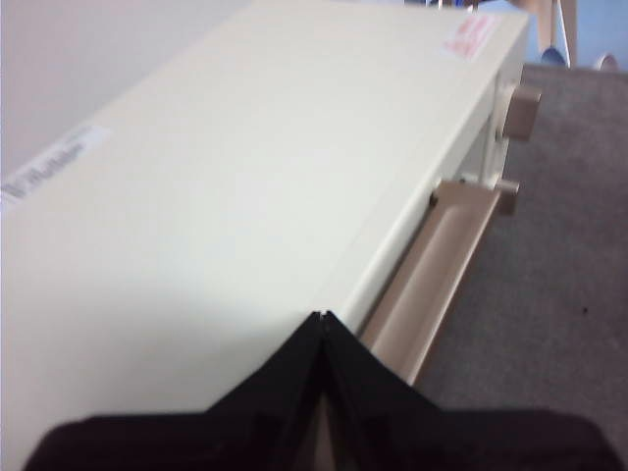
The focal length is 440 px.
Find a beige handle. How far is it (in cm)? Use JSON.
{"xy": [432, 280], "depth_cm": 16.9}
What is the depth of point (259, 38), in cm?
28.3
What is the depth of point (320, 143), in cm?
20.6
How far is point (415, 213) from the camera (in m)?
0.180
